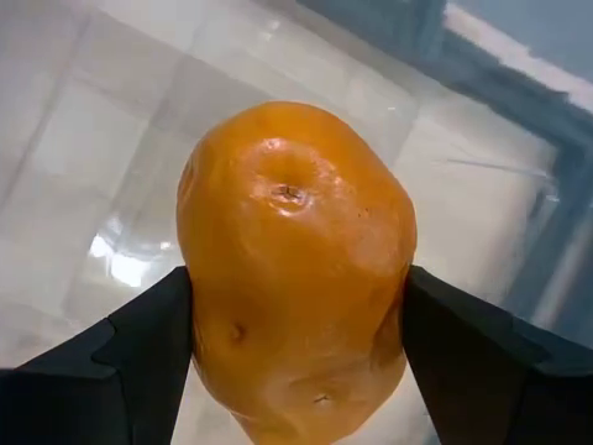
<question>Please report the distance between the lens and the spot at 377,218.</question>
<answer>Approximately 9 centimetres.</answer>
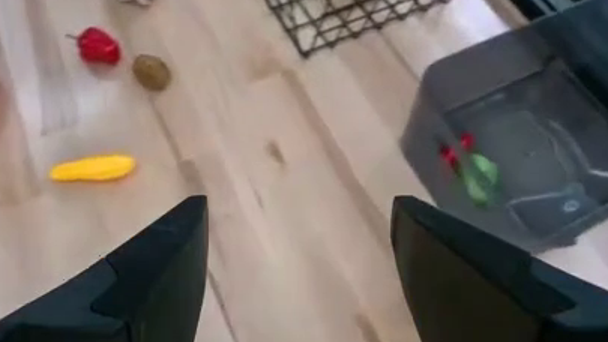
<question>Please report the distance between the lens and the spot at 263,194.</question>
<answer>Approximately 37 centimetres.</answer>
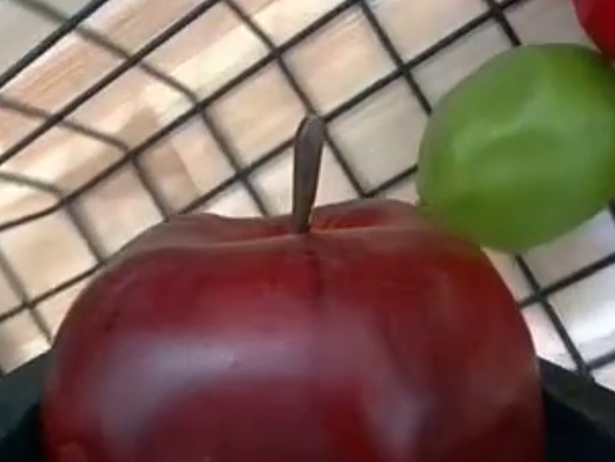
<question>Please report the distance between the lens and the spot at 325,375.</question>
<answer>Approximately 7 centimetres.</answer>
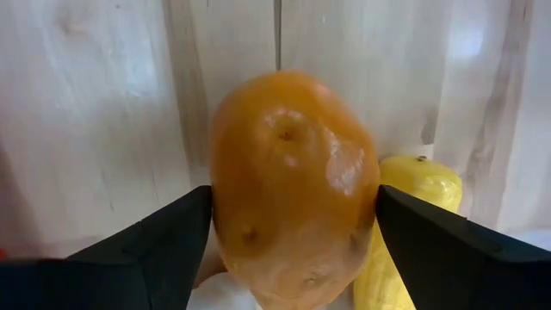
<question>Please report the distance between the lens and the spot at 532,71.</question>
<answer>Approximately 16 centimetres.</answer>
